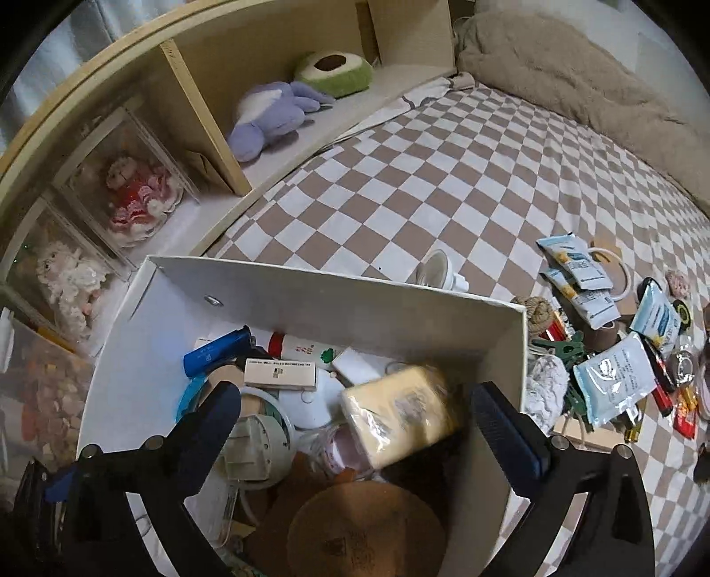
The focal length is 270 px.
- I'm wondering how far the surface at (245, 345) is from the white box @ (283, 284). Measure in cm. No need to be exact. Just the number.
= 10
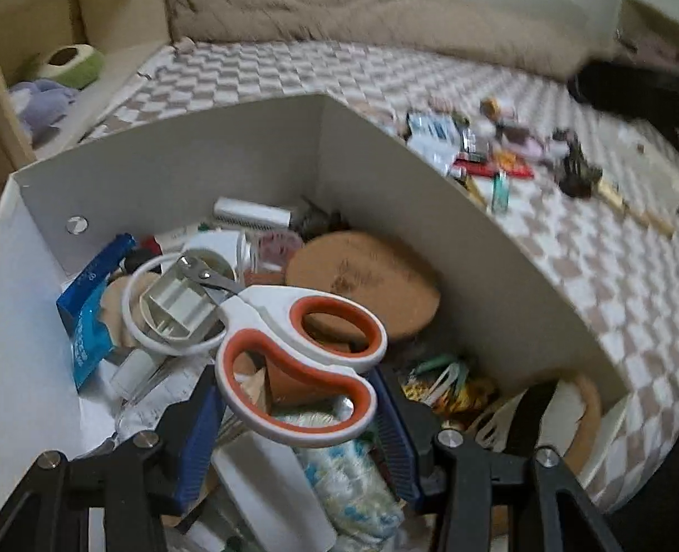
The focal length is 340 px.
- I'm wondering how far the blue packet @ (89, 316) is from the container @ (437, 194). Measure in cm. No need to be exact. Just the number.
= 24
